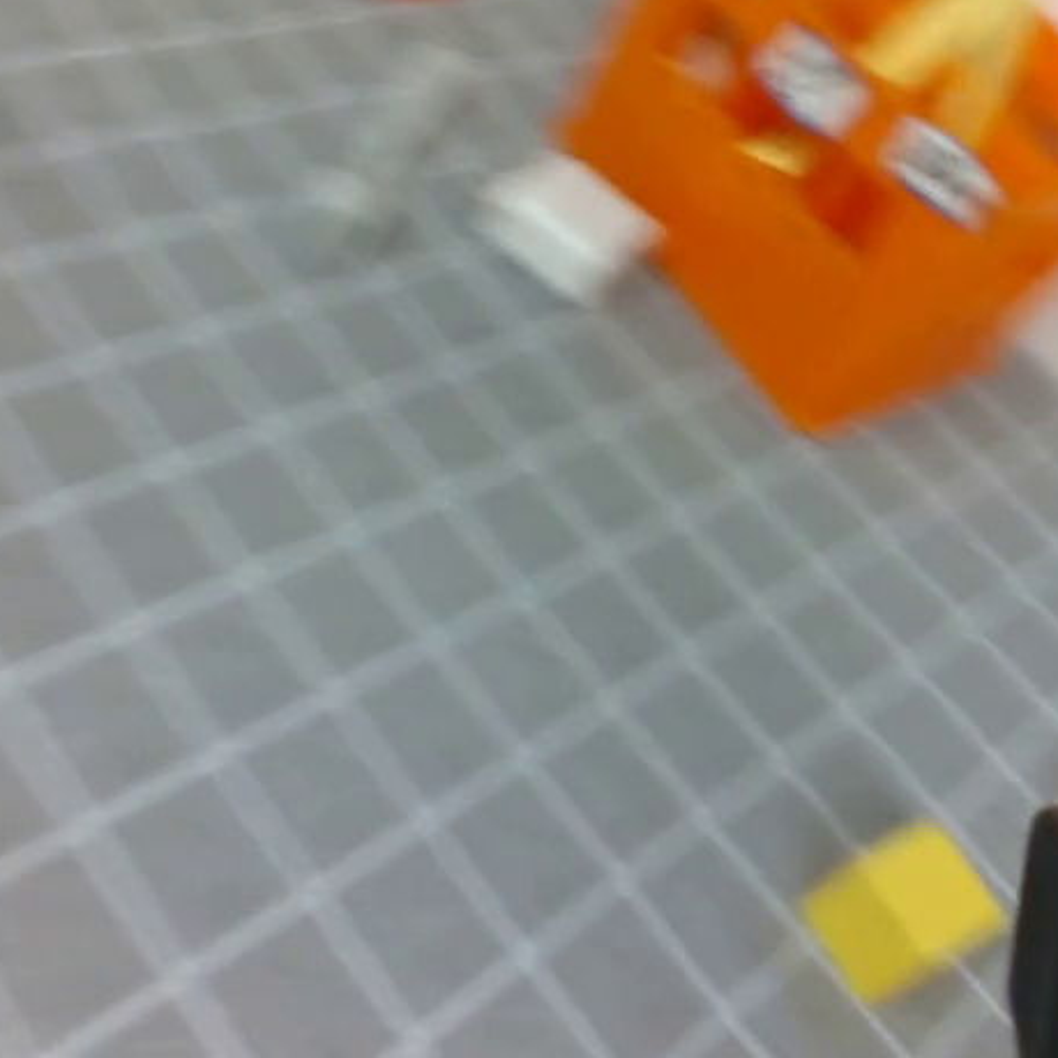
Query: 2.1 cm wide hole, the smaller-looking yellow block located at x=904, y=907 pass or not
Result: no
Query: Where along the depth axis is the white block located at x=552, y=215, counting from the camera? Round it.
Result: 0.55 m
